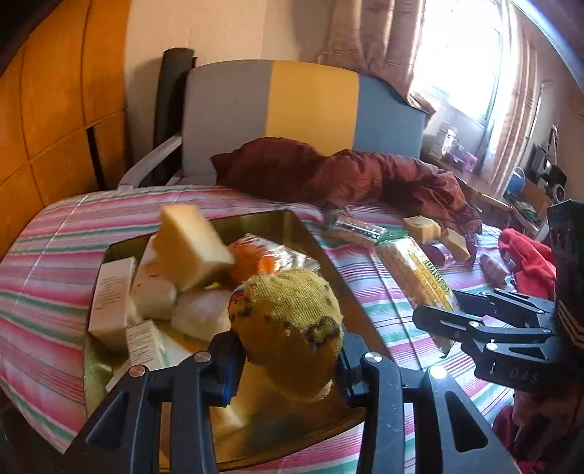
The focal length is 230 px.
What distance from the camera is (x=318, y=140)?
0.866m

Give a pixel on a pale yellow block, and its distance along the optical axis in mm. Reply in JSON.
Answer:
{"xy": [193, 244], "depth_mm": 195}

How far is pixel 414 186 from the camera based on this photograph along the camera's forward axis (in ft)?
1.481

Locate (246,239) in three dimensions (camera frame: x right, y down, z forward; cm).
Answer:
(-4.5, -1.7, 24.7)

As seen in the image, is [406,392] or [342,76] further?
[342,76]

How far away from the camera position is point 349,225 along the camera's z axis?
369mm

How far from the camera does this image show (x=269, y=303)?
86 millimetres

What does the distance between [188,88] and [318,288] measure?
1.070 m

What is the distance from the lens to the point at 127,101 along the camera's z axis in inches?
33.32

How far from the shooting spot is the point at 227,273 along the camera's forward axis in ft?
0.766

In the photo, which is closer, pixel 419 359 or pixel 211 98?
pixel 419 359

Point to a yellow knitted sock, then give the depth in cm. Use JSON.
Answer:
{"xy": [292, 321], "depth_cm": 8.2}

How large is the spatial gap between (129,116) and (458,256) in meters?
1.657

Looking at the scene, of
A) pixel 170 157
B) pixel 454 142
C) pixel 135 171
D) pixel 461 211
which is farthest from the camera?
pixel 454 142

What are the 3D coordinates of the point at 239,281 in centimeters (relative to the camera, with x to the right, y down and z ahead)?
(-4.9, 2.7, 22.6)

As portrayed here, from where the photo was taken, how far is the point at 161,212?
0.626 ft

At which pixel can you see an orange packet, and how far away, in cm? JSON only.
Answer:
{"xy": [252, 263], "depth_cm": 22.0}

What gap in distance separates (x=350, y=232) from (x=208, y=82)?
90.8 cm

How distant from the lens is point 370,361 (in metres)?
0.073

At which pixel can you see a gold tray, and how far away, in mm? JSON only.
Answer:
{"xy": [285, 226], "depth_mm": 336}

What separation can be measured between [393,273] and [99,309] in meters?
0.283
